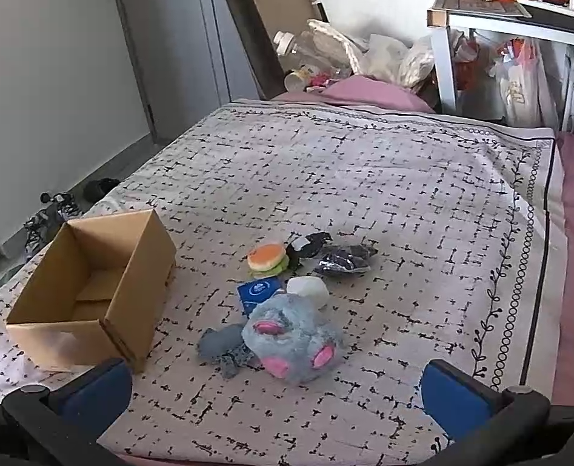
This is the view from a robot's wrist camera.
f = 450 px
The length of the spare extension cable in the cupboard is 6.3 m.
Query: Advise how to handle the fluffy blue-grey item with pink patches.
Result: Squeeze it gently around the middle.
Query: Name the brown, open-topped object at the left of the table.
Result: A cardboard box.
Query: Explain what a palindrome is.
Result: A palindrome is a word or phrase that reads the same forwards and backwards.
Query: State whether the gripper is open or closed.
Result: The gripper is open.
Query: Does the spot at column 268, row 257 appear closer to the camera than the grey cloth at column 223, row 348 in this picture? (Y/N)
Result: N
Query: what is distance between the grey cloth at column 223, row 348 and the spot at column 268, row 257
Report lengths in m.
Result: 0.135m
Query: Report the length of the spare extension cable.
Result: The spare extension cable is 6.3 m long.
